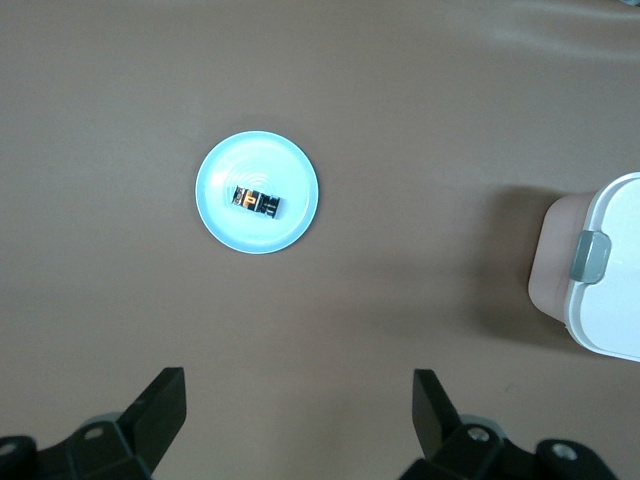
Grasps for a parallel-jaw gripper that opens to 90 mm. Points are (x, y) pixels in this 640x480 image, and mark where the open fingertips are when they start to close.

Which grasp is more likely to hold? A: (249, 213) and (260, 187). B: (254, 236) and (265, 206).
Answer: A

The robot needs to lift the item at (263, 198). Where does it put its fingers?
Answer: [[251, 216], [262, 186]]

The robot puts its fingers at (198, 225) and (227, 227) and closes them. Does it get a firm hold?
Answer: No

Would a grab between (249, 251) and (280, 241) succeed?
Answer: No

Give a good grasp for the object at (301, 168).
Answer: [[273, 155], [283, 131]]

